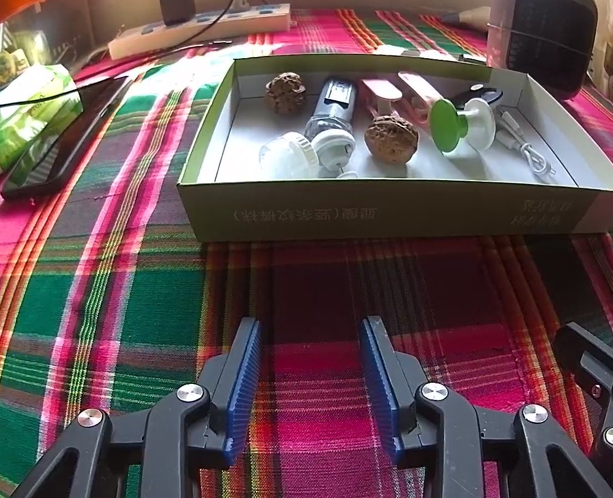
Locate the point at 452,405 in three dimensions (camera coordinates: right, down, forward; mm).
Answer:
(35, 38, 71)

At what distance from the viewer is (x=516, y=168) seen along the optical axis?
18.7 centimetres

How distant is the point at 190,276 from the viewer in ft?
0.48

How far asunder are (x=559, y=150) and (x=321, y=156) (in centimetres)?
18.0

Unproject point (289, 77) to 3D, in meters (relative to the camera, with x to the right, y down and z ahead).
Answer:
(-0.011, -0.112, 0.204)

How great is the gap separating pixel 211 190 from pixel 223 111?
9.2 cm

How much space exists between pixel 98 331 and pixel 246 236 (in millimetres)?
82

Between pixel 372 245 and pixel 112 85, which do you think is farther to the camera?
pixel 112 85

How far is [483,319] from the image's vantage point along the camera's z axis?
0.422 ft

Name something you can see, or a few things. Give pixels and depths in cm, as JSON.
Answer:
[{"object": "box", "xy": [399, 213], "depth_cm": 13.9}]

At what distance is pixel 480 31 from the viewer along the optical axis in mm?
401

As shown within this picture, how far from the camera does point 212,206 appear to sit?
136 millimetres

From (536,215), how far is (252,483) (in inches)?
6.61

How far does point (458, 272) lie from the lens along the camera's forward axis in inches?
5.64

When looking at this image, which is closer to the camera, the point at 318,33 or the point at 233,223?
the point at 233,223

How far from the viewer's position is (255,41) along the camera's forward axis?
34.0 centimetres

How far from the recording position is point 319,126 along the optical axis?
18.5 centimetres

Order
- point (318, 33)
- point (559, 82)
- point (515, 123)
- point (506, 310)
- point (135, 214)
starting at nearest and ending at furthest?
point (506, 310) < point (135, 214) < point (515, 123) < point (559, 82) < point (318, 33)
